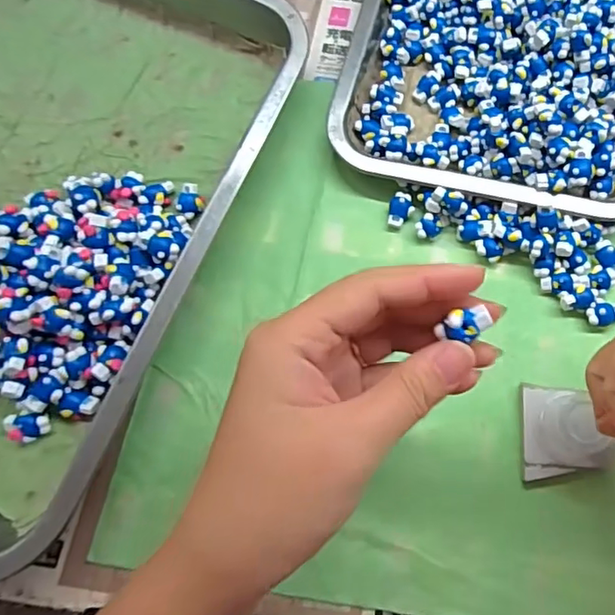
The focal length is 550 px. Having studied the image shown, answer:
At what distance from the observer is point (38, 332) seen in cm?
33.4

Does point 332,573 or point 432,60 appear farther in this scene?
point 432,60

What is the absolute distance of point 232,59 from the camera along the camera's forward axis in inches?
15.12

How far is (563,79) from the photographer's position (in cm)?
31.5

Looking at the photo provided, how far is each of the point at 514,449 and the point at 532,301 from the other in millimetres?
85

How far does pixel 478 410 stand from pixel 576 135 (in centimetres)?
17.3

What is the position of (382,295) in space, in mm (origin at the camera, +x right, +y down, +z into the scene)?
(29, -5, 199)

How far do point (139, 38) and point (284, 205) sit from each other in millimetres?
163

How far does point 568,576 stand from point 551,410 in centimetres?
8.2

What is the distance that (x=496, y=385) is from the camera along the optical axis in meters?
0.306

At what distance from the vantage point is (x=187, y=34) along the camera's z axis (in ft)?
1.284

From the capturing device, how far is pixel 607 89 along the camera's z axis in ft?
1.011

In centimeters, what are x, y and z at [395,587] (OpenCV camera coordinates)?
(4.9, 14.0, 29.6)

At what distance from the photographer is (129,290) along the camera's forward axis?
0.334 metres

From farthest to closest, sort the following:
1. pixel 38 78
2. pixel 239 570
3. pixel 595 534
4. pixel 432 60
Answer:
pixel 38 78 → pixel 432 60 → pixel 595 534 → pixel 239 570

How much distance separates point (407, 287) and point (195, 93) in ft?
0.832

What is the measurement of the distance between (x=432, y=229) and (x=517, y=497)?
0.515ft

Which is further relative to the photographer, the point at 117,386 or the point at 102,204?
the point at 102,204

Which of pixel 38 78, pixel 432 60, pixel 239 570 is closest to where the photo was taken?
pixel 239 570

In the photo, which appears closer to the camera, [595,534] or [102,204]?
[595,534]

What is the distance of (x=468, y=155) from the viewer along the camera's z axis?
327mm

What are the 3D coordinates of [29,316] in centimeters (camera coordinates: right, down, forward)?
(-13.5, 0.1, 32.4)

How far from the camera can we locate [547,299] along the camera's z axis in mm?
311
